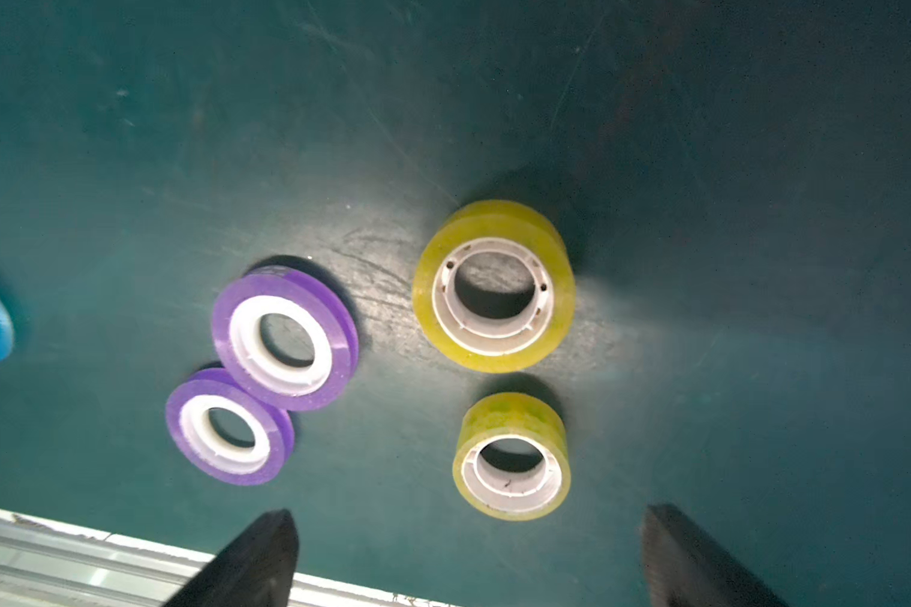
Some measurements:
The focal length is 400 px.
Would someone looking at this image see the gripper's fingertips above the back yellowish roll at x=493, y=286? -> no
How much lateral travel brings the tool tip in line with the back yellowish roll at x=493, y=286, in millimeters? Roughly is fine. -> 10 right
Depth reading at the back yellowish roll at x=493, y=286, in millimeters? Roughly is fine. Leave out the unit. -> 138
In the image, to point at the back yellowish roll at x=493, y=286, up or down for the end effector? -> up
